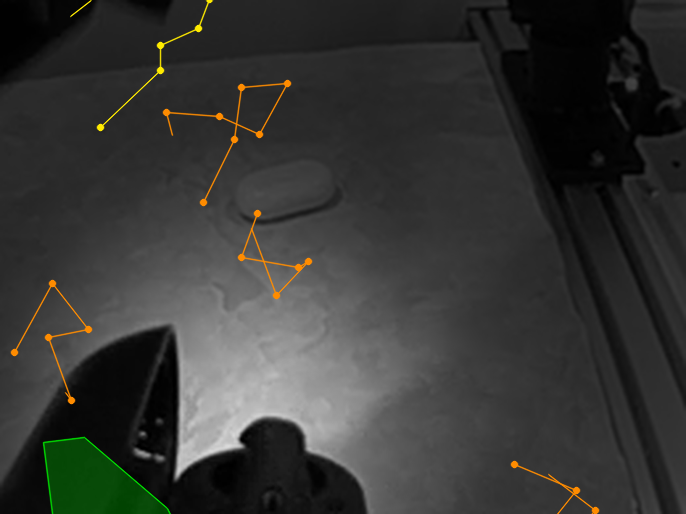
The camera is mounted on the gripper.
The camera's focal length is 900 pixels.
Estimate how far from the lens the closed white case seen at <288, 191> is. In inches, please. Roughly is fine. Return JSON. {"answer_in": 23}
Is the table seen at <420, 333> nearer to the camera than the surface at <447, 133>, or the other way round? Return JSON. {"answer": "table seen at <420, 333>"}
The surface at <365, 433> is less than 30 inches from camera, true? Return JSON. {"answer": true}
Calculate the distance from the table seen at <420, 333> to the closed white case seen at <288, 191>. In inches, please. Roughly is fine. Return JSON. {"answer_in": 6}
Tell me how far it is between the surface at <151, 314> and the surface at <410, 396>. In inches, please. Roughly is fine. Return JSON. {"answer_in": 6}
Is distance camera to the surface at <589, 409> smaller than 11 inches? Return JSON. {"answer": false}
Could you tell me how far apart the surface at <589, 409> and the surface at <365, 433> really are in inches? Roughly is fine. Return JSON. {"answer_in": 4}
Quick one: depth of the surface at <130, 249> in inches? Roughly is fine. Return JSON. {"answer_in": 22}
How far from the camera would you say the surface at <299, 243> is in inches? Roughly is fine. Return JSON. {"answer_in": 22}
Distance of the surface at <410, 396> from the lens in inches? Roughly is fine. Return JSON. {"answer_in": 18}
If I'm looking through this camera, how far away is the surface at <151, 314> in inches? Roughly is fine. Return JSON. {"answer_in": 20}
